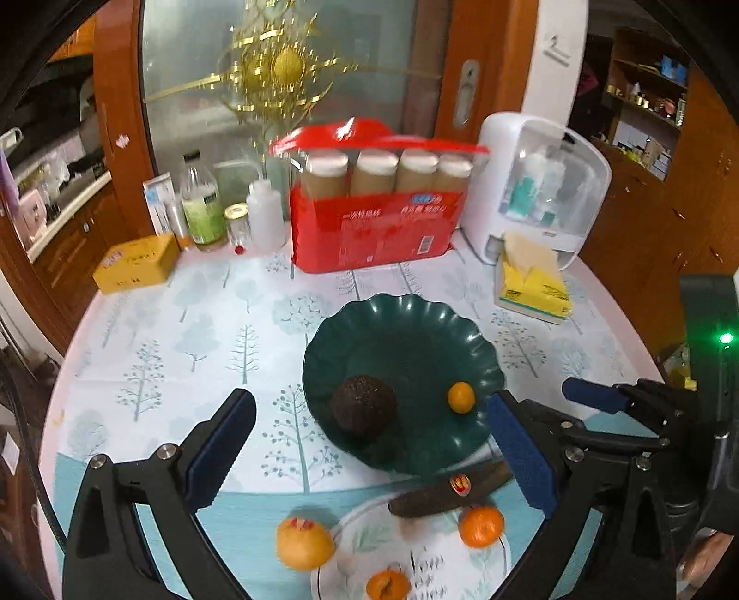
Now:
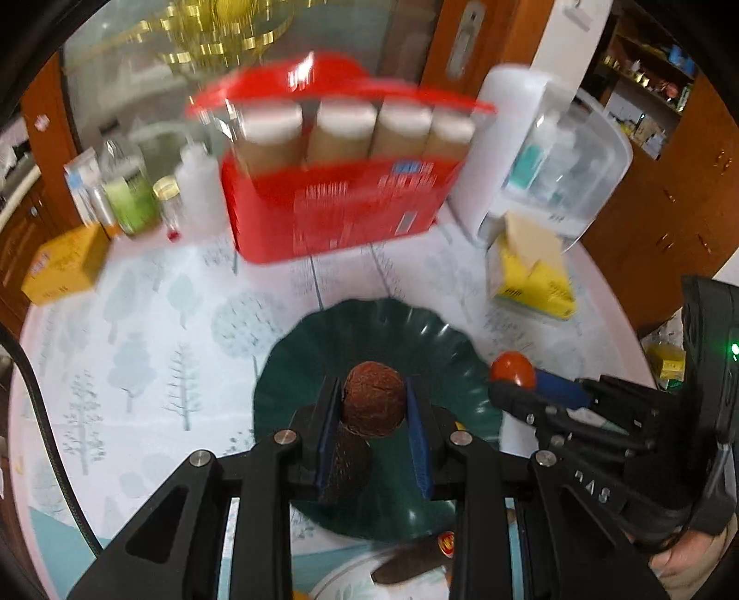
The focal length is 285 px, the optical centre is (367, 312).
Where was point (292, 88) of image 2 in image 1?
[339, 140]
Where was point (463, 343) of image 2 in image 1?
[472, 328]
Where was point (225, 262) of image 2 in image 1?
[283, 270]
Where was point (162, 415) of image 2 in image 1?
[223, 373]
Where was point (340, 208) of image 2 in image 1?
[374, 229]
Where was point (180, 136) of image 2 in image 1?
[251, 170]
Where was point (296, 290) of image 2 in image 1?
[340, 292]
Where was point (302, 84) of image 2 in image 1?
[346, 137]
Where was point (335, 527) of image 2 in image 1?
[361, 457]
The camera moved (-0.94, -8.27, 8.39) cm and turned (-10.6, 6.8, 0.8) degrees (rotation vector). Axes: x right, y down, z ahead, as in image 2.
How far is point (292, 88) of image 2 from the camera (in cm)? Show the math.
In image 1: (339, 140)
Lens distortion: too large to triangulate
Depth ~ 17.5 cm
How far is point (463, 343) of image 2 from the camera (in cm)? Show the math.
In image 1: (472, 328)
Lens distortion: small
With the camera's turn undone = (472, 328) rotated by (10.6, -6.8, -0.8) degrees = (435, 274)
Shift in y = 274 - 343 = -69 px
Pixels from centre = 274 - 312 = -38 px
Depth = (focal length * move down - pixels from centre * move ahead) / shift = (285 * (-8.27) - (-38) * 8.39) / (-69) = (-2356.95 - (-318.82)) / (-69) = -2038.13 / (-69) = 29.5 cm
